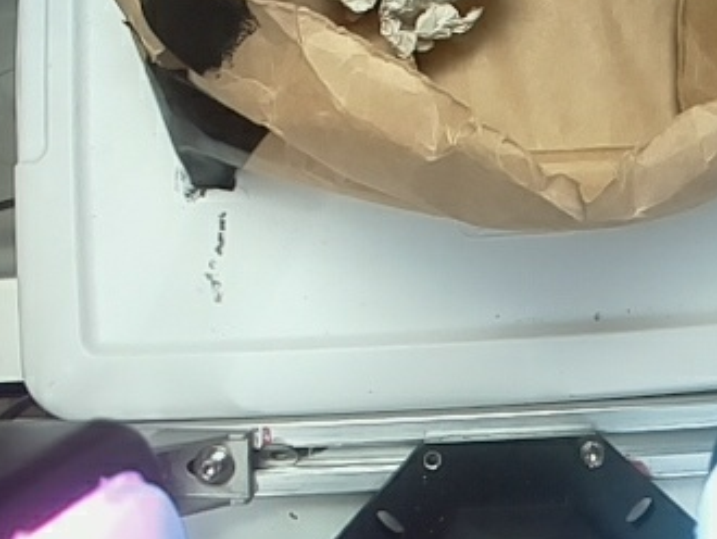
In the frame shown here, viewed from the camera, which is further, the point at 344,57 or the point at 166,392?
the point at 166,392

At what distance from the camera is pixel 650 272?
26.9 centimetres

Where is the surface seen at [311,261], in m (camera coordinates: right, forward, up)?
(-0.019, 0.286, 0.003)

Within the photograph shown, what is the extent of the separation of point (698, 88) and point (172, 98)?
191mm

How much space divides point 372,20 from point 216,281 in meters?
0.12

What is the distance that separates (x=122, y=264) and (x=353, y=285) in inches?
3.71

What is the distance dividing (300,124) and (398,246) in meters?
0.11

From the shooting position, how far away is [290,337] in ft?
0.94

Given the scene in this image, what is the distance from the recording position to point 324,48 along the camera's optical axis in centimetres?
16.6

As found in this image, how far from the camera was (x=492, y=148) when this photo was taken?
163 millimetres

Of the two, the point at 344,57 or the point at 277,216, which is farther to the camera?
the point at 277,216

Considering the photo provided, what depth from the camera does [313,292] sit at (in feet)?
0.94

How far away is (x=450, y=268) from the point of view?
0.28 metres

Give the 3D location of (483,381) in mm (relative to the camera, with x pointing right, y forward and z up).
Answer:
(48, 277, -43)

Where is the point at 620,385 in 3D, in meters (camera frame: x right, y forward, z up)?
(0.099, 0.270, -0.045)

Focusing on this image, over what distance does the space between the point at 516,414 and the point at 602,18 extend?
159 millimetres

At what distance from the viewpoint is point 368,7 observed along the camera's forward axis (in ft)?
0.84

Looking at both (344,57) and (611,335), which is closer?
(344,57)

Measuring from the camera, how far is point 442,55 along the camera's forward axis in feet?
0.91

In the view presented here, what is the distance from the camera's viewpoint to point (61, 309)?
0.30m

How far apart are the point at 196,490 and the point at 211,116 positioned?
149 mm
